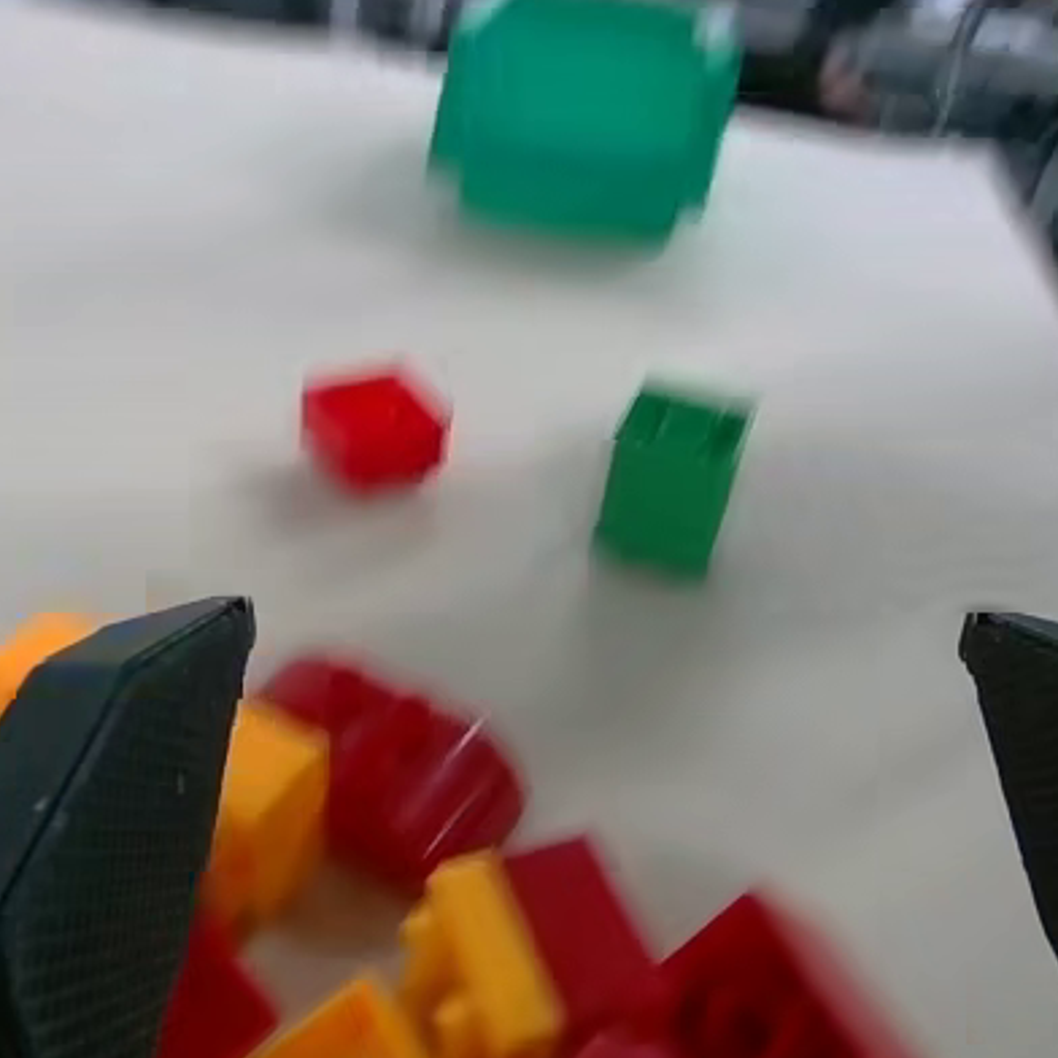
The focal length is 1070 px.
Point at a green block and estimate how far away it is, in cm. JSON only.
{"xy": [681, 441], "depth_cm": 27.8}
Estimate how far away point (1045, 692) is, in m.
0.089
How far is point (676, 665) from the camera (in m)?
0.249
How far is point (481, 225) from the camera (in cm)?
47.4
